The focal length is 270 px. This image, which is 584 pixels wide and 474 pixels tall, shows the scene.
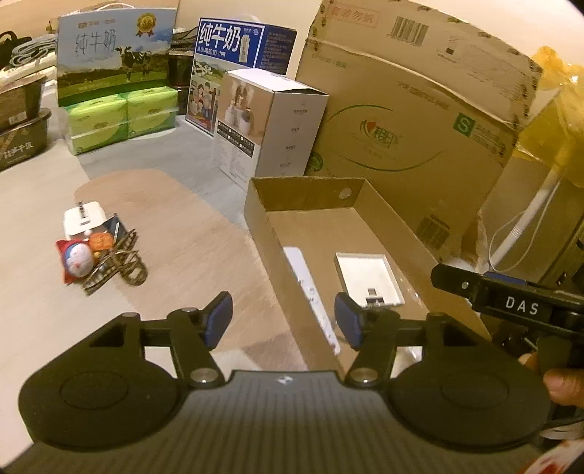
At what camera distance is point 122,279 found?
27.3 cm

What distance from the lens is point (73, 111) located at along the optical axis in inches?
14.46

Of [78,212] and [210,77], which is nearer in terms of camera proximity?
[78,212]

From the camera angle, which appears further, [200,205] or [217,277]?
[200,205]

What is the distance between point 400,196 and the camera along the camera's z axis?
430 mm

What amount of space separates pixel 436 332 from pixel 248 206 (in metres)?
0.329

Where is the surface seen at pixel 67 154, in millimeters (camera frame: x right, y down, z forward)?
(-453, -160, 417)

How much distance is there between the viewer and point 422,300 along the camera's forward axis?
1.179ft

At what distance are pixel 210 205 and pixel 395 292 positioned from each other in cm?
30.5

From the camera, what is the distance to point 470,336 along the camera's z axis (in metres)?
0.070

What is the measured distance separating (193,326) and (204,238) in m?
0.283

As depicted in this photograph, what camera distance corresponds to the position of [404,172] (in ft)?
1.339

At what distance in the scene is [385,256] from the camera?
0.414 metres

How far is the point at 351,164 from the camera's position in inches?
18.31

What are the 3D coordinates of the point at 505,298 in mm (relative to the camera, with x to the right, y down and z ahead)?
(136, 42, 123)

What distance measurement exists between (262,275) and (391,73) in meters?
0.357

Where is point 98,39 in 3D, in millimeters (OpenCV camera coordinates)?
(-373, -384, 341)

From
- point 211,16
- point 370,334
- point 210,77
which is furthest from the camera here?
point 211,16

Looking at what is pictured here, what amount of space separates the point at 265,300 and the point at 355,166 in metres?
0.288

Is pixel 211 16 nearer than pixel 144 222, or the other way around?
pixel 144 222

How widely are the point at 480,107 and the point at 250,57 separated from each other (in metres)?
0.404

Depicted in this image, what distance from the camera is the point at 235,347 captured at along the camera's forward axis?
10.05 inches

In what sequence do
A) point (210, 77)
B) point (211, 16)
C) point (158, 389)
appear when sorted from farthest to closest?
point (211, 16)
point (210, 77)
point (158, 389)
